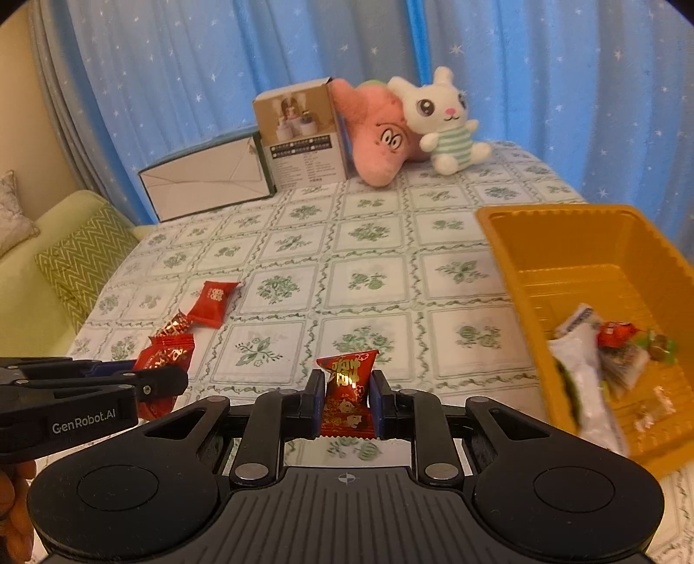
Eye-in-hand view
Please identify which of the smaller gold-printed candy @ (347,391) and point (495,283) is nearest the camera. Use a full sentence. When the smaller gold-printed candy @ (347,391) and point (495,283) are compared by distance to the camera, the closer is the smaller gold-printed candy @ (347,391).
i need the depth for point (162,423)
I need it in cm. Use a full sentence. Point (162,423) is at a depth of 7.1 centimetres.
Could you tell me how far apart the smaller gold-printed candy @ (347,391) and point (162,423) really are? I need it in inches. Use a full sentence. Measured point to point, the smaller gold-printed candy @ (347,391) and point (162,423) are 3.1 inches apart.
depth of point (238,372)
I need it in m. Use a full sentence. Point (238,372) is at a depth of 0.284 metres.
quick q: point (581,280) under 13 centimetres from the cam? nope
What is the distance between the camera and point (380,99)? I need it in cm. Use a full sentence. Point (380,99) appears at a camera distance of 47.7 centimetres.
